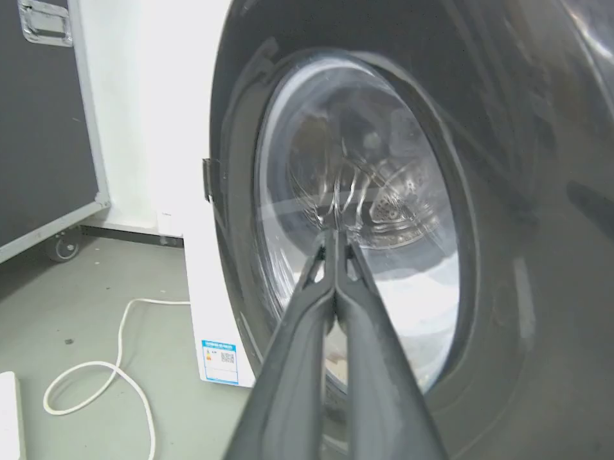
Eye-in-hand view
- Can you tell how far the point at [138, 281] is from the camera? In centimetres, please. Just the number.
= 104.5
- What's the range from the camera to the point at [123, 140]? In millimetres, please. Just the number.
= 1102
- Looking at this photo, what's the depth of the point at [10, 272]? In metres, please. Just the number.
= 1.081
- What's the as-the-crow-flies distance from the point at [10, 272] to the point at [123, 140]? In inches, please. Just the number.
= 21.8
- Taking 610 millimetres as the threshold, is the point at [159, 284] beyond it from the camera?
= yes
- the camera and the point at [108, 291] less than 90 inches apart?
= yes
